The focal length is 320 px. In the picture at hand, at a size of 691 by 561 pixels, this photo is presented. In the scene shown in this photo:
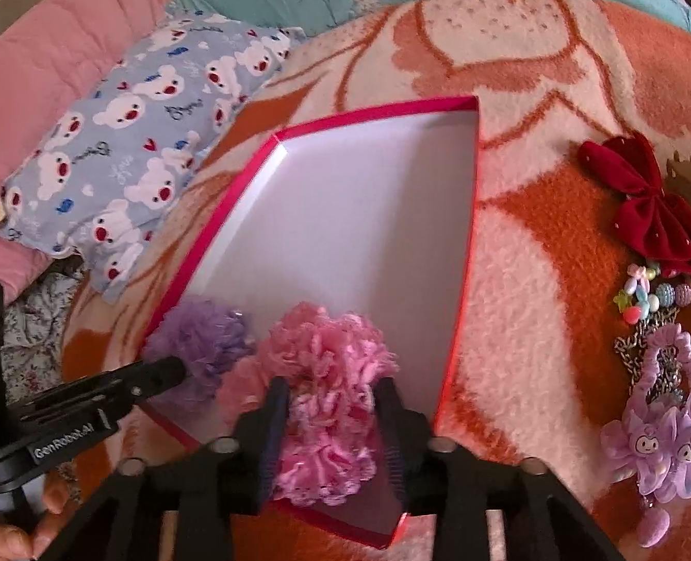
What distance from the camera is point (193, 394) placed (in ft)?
0.527

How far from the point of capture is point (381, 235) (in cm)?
19.7

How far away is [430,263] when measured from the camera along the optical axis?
0.545ft

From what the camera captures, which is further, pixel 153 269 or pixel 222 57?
pixel 222 57

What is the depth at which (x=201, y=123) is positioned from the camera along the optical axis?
38.9cm

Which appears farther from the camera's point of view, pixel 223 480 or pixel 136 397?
pixel 136 397

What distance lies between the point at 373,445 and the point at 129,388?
0.414 ft

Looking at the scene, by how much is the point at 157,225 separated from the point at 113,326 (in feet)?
0.509

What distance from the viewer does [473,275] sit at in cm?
16.0

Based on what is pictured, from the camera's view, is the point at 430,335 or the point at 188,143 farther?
the point at 188,143

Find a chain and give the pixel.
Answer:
(666, 374)

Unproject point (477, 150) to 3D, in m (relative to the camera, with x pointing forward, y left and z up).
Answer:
(0.167, -0.079, 0.078)

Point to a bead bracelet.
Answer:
(653,295)

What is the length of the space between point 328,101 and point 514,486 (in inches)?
15.72

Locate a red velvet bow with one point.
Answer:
(647, 203)

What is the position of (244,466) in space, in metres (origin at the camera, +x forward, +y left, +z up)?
(0.070, 0.026, -0.049)

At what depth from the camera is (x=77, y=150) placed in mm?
283

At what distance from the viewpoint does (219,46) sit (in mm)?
378

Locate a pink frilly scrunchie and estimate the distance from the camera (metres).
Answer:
[323,357], 0.118 metres

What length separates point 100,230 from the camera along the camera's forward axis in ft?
1.049

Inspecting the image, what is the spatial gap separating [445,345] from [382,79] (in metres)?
0.318

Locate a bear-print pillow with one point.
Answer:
[142, 156]
